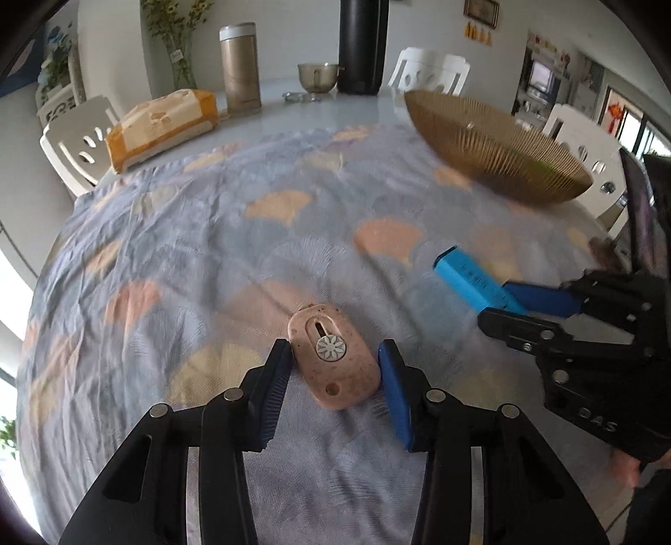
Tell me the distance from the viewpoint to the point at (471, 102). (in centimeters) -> Approximately 30 centimeters.
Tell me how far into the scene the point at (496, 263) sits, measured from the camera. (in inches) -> The point at (496, 263) sits about 7 inches away.
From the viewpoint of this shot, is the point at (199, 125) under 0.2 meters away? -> No
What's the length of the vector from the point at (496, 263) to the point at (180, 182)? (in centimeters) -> Straight line: 32 centimeters.
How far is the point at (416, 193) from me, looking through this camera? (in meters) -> Maybe 0.23 meters.
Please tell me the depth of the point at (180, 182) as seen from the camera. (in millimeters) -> The camera is 233 millimeters from the point at (180, 182).
